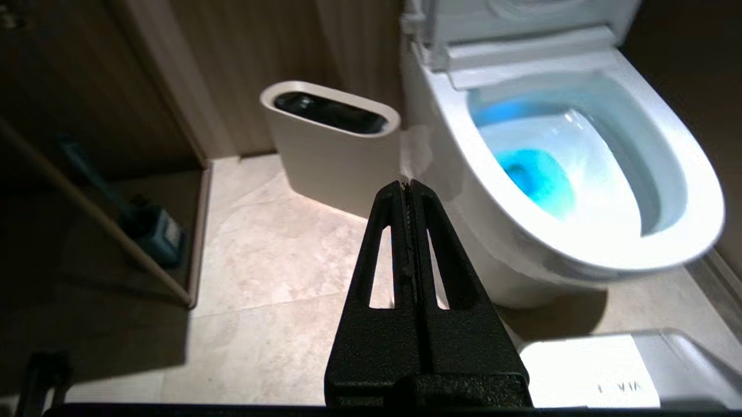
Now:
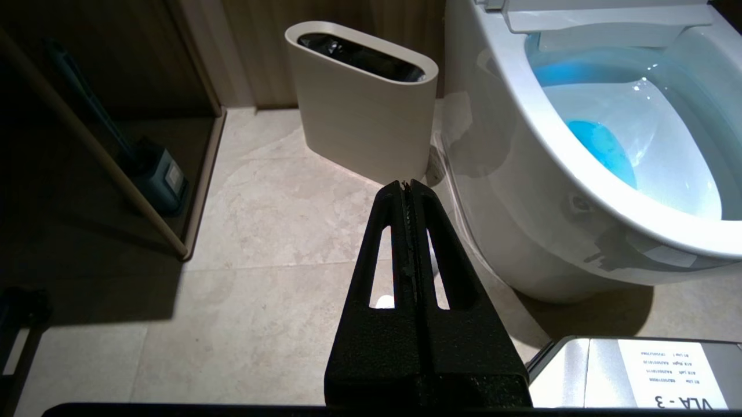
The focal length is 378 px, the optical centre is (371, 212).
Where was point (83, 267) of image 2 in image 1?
[97, 325]
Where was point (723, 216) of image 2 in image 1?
[641, 227]
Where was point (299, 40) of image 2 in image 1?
[274, 102]
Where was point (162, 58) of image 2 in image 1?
[150, 124]
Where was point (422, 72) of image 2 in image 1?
[385, 120]
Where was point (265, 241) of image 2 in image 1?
[262, 281]
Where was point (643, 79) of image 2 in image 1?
[574, 111]
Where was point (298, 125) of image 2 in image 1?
[280, 169]
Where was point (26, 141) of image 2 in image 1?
[26, 210]
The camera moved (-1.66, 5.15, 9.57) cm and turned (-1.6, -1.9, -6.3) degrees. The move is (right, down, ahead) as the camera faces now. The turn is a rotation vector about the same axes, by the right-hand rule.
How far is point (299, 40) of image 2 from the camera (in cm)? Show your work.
In image 1: (274, 102)
Lens distortion: small
Corrected for the turn = (274, 102) rotated by (1.6, 1.9, 6.3) degrees = (300, 82)
Parallax in y = 82 - 40 = 42 px
Pixels from centre = 82 - 212 = -130 px
Depth = (focal length × move down - pixels from centre × move ahead) / parallax = (378 × 5.15 - (-130) × 9.57) / 42 = (1946.7 - (-1244.1)) / 42 = 3190.8 / 42 = 76.0 cm
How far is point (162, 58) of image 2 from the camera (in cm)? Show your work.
In image 1: (150, 124)
Lens distortion: small
Corrected for the turn = (150, 124) rotated by (1.6, 1.9, 6.3) degrees = (176, 92)
Parallax in y = 92 - 58 = 34 px
Pixels from centre = 92 - 212 = -120 px
Depth = (focal length × move down - pixels from centre × move ahead) / parallax = (378 × 5.15 - (-120) × 9.57) / 34 = (1946.7 - (-1148.4)) / 34 = 3095.1 / 34 = 91.0 cm
